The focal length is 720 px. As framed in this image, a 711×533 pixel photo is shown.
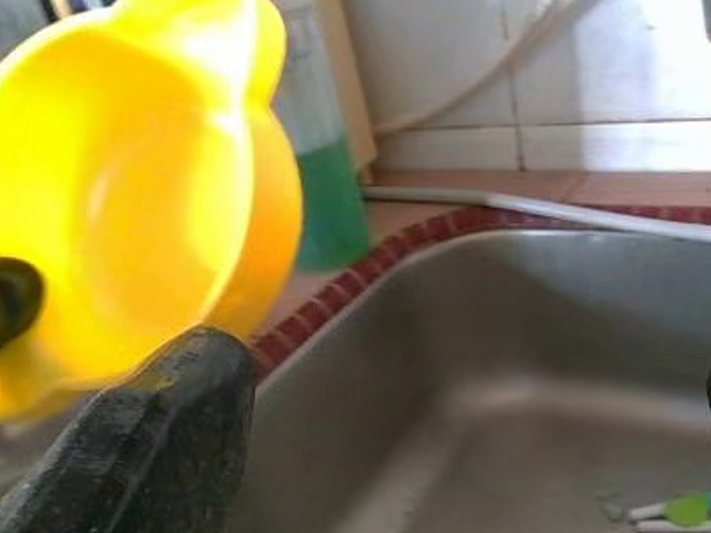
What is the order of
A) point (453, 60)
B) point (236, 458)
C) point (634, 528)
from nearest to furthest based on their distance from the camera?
point (236, 458)
point (634, 528)
point (453, 60)

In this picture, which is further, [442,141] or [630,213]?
[442,141]

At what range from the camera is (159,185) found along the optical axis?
0.794 feet

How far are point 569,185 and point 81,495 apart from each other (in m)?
0.491

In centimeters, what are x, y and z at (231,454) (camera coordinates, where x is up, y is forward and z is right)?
(-2.4, 8.9, -1.5)

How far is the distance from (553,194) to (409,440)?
8.08 inches

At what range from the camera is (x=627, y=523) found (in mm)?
413

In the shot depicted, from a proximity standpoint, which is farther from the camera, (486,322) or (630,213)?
(486,322)

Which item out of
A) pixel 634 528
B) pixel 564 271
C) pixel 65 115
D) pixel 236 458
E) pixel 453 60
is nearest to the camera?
pixel 236 458

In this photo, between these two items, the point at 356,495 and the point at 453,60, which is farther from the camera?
the point at 453,60

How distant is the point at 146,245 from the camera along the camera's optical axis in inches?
9.47

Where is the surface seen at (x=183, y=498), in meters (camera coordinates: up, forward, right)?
(-0.024, 0.074, -0.018)

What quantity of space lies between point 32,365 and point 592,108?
0.420 metres

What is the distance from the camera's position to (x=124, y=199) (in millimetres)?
246

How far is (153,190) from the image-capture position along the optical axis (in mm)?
243

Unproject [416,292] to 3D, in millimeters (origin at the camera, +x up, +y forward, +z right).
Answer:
(-19, 496, 43)

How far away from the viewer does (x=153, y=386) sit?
0.079m

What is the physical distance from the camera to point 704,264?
41.6 centimetres

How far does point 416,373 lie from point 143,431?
440 mm

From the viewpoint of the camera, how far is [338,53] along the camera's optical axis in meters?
0.564

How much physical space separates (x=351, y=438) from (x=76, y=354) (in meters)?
0.254

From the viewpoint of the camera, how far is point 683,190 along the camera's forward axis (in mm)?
461

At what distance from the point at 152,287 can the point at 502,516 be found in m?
0.304
